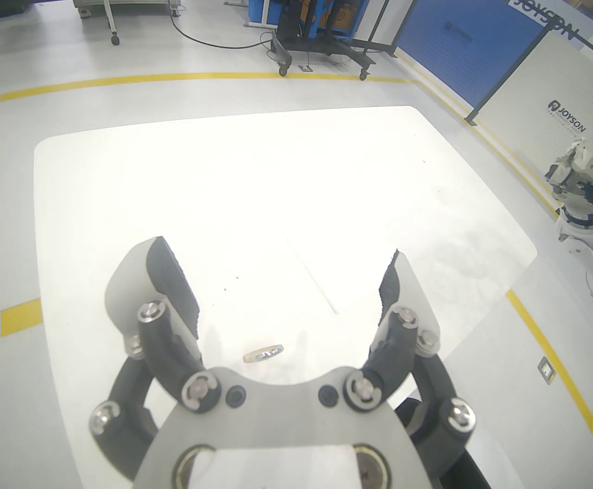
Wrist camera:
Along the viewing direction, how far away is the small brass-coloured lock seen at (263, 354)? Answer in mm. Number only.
256
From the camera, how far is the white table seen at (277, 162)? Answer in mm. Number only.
441
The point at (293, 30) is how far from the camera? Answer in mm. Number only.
1811
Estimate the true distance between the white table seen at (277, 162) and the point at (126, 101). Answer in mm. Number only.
1594
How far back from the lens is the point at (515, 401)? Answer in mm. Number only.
992
